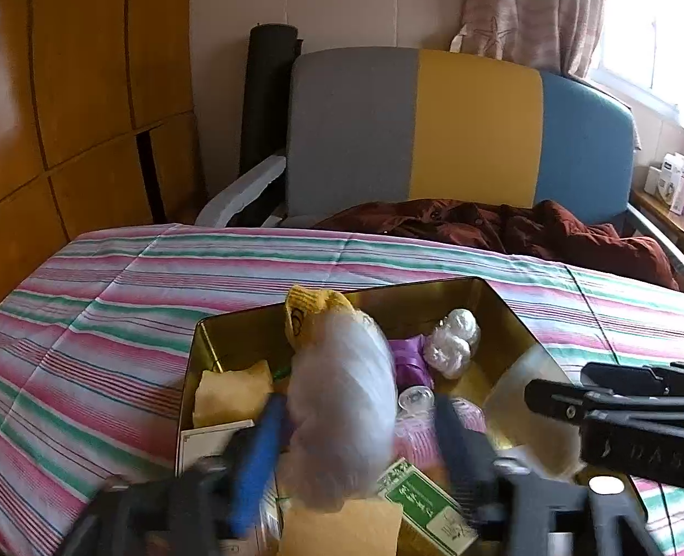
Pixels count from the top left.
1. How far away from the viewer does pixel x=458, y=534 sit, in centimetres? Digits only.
13.6
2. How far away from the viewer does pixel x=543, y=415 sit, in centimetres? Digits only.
13.6
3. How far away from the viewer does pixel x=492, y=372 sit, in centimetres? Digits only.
28.0
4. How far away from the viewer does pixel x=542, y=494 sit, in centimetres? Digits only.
5.7
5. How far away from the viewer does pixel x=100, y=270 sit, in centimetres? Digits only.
46.2
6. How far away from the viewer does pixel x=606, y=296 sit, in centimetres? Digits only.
38.4
